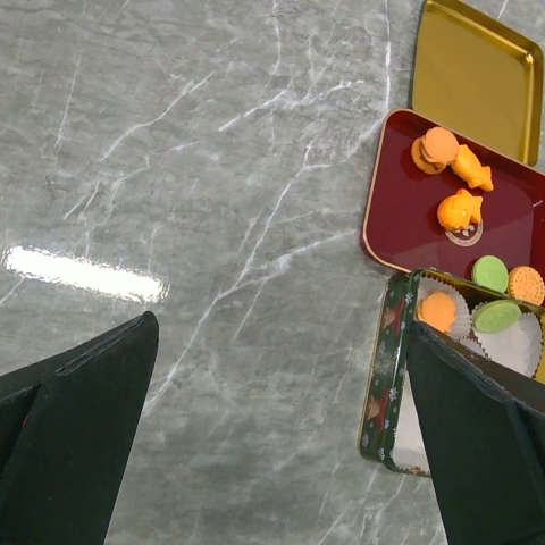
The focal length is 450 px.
1. Which of the two, the tan round at x=526, y=285 or the orange round at x=436, y=310, is farther from the gripper's fingertips right now?
the tan round
2. Would the gripper have to move left to line up with the green round at x=492, y=274?
no
3. After the gripper moves 20 in in its pointing direction, are the fingertips short of the point level with the green round at x=492, y=274?
no
